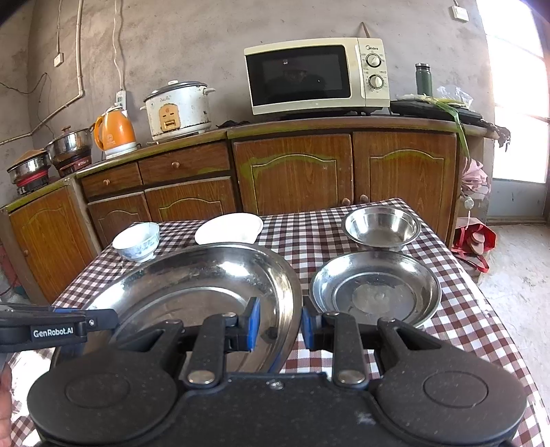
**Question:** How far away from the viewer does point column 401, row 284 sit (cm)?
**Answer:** That's 39.8 cm.

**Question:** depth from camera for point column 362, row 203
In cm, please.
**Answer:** Maybe 78.9 cm.

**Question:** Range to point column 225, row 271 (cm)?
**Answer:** The camera is 20.5 cm from point column 225, row 271.

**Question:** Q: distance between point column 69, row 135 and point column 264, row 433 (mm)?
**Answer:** It's about 1496 mm.

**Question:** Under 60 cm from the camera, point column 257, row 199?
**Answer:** No.

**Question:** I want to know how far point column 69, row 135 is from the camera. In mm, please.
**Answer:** Roughly 914 mm.

